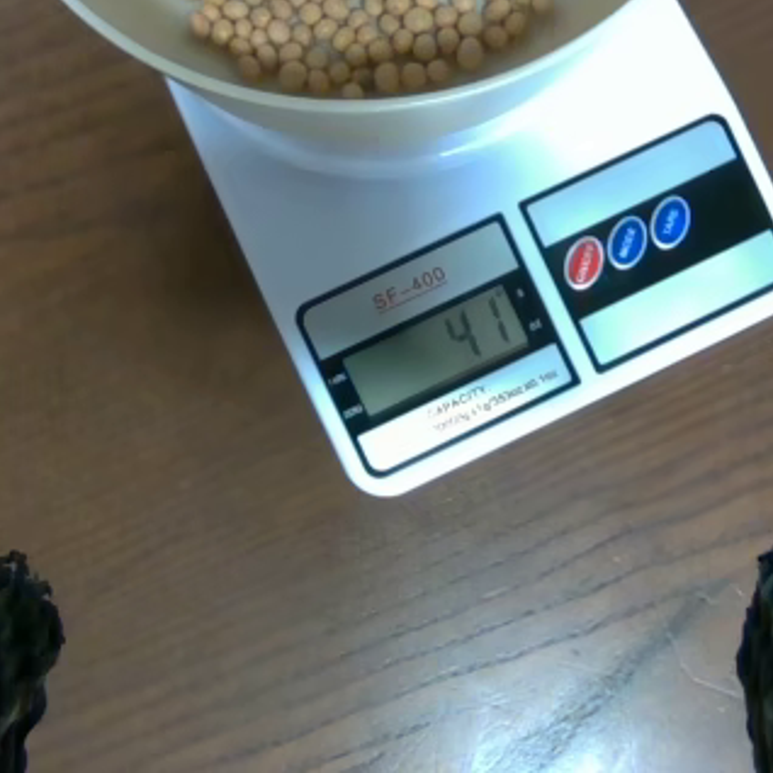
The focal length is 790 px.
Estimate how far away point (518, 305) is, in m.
0.232
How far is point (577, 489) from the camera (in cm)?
24.3
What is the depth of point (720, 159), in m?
0.235
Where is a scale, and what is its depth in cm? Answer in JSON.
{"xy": [504, 266], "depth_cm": 23.3}
